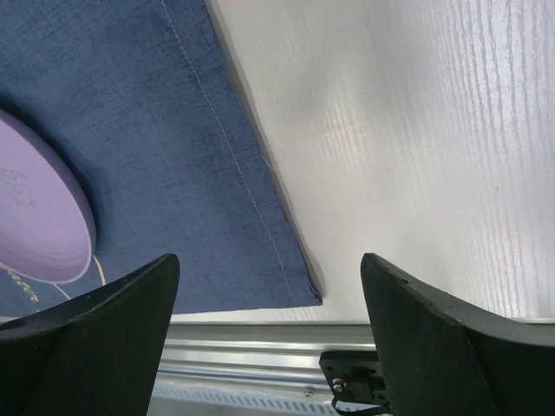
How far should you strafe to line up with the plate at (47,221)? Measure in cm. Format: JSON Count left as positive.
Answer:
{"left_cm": 22.6}
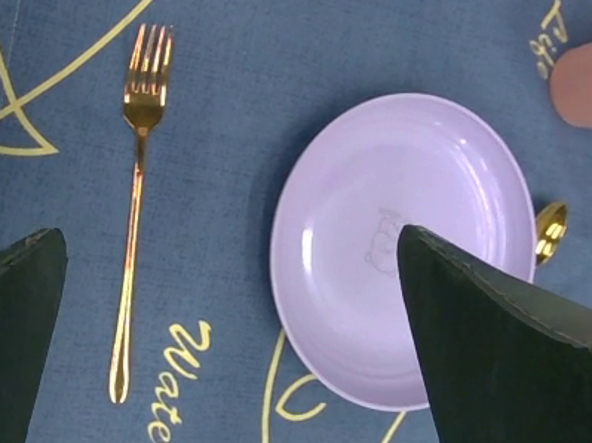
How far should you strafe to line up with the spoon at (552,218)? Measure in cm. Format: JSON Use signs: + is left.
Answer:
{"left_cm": -23.2}
